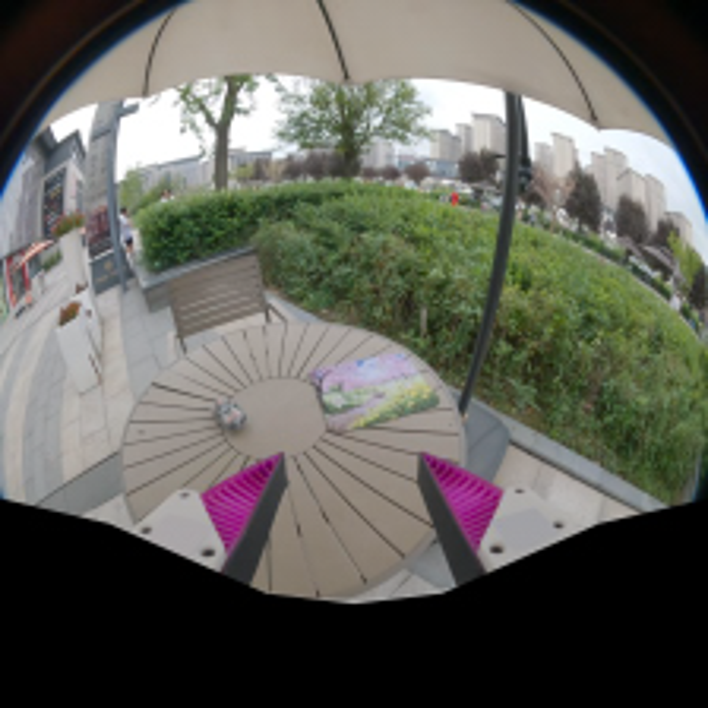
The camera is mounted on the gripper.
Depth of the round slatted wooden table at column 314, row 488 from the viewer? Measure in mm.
Somewhere near 453 millimetres.

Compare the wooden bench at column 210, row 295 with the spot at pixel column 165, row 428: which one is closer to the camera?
The spot at pixel column 165, row 428 is closer to the camera.

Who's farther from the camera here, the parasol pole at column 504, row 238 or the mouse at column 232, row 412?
Farther: the parasol pole

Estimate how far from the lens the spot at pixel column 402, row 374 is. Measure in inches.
Depth: 28.0 inches.

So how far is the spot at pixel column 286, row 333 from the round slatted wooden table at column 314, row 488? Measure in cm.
I'd say 53.5 centimetres.

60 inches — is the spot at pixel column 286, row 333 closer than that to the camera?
yes

